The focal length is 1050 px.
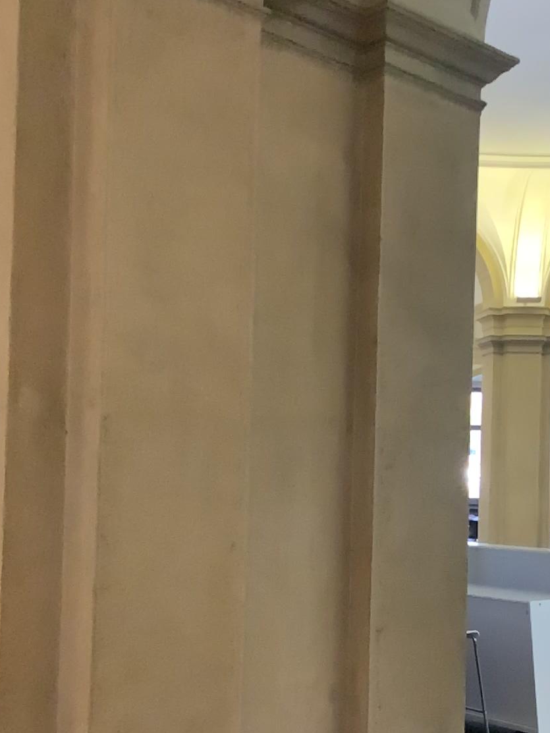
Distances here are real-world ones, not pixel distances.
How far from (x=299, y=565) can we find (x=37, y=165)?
1.51 metres

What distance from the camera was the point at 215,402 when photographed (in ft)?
10.5

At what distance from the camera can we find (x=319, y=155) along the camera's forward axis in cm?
372

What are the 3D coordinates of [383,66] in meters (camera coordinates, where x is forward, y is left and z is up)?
(3.82, -0.39, 1.06)

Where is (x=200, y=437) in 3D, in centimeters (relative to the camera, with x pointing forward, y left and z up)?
(315, 22, -21)

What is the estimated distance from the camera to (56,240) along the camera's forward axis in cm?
308

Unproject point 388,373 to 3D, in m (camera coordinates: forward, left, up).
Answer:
(3.74, -0.40, -0.02)

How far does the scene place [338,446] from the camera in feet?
12.0

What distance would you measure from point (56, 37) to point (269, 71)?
74 centimetres

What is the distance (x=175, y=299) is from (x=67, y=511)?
0.68m

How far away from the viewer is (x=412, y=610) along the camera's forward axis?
370cm

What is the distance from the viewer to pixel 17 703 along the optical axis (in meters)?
2.96

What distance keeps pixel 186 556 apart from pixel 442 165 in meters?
1.75

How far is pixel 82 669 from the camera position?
293 centimetres

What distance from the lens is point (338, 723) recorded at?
3565mm

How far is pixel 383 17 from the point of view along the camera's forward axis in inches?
150
